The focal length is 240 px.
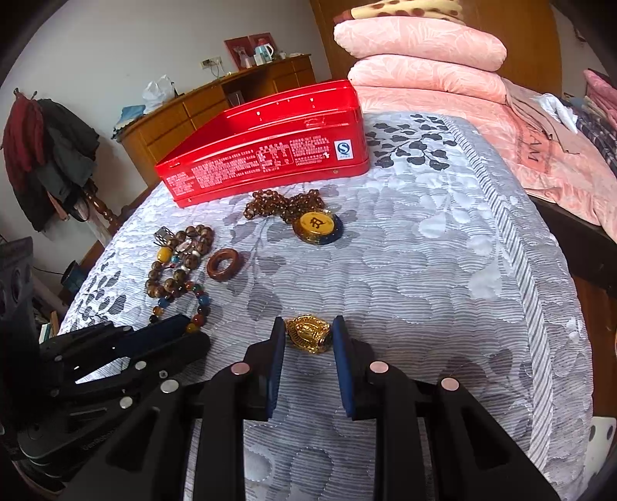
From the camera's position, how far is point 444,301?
11.8 cm

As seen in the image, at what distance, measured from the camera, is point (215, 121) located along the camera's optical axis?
348mm

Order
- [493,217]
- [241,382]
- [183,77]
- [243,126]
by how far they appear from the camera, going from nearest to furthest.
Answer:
[241,382] → [493,217] → [243,126] → [183,77]

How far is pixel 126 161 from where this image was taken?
1337 mm

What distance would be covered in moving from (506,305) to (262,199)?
0.694 ft

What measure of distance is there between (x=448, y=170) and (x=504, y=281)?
0.436ft

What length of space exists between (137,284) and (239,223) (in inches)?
5.01

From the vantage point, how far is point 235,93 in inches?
61.18

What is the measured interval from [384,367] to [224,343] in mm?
102

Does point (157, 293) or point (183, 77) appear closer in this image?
point (157, 293)

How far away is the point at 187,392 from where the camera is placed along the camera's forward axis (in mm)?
67

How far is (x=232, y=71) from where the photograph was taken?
175.6 cm

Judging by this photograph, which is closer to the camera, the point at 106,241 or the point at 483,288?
the point at 483,288

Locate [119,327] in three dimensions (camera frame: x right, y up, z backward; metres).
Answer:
(-0.137, -0.047, -0.127)

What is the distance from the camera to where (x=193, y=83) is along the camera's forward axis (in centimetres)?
150.9

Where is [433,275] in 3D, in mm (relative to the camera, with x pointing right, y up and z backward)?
(76, -8, -131)

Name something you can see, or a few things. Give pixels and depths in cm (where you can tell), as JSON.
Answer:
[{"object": "red tin", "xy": [270, 147], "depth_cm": 20.3}, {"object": "quilted bedspread", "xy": [444, 270], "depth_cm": 13.1}, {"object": "gold ornate ring", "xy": [309, 333]}]

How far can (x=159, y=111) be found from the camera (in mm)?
1086
